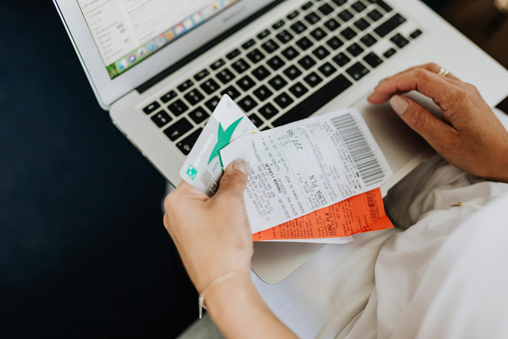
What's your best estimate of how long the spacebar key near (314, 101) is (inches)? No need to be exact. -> 3
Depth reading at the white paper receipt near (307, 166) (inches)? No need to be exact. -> 16
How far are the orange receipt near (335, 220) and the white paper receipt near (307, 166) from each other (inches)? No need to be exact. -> 2
